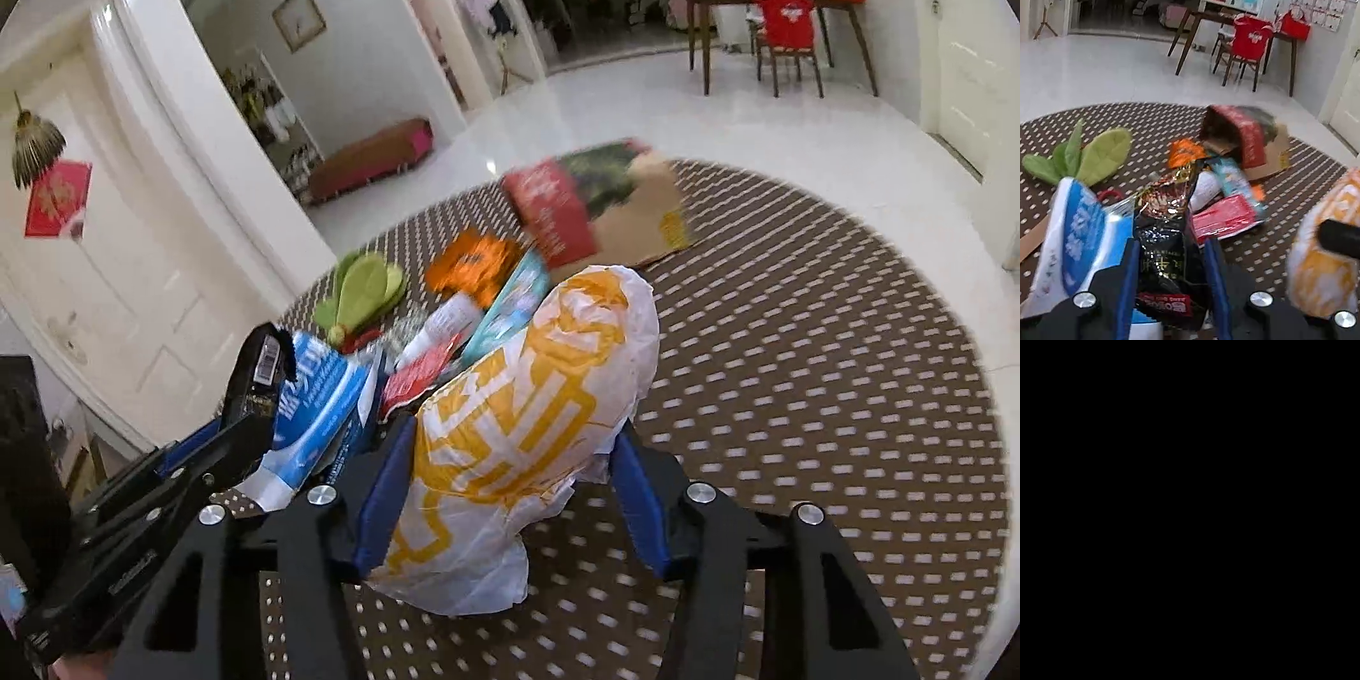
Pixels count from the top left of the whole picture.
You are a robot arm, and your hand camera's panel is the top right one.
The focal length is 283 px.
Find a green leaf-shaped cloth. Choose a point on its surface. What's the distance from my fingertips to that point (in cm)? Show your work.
Where the fingertips would meet: at (1169, 249), depth ≈ 13.1 cm
Green leaf-shaped cloth: at (1086, 158), depth ≈ 24.5 cm
Ahead = object depth - fingertip depth = 24.5 - 13.1 = 11.4 cm
Right of the fingertips ≈ -7.5 cm
Down from the fingertips ≈ -5.0 cm
Total distance = √(ahead² + right² + down²) = √(11.4² + (-7.5)² + (-5.0)²) = 14.5 cm
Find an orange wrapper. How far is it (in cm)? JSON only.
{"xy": [1184, 152], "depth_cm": 28.1}
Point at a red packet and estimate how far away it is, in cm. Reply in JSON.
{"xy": [1223, 218], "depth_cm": 22.7}
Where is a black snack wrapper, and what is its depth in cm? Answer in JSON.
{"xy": [1164, 236], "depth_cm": 11.5}
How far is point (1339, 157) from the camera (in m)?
2.078
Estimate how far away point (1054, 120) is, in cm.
32.6
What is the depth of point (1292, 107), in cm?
279.6
